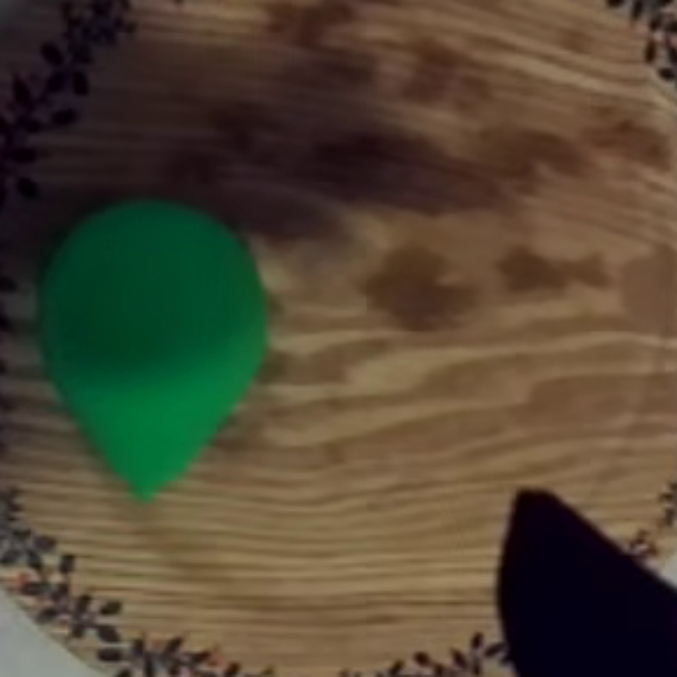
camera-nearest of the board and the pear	the pear
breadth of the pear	0.061 metres
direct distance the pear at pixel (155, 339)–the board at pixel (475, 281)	0.120 metres
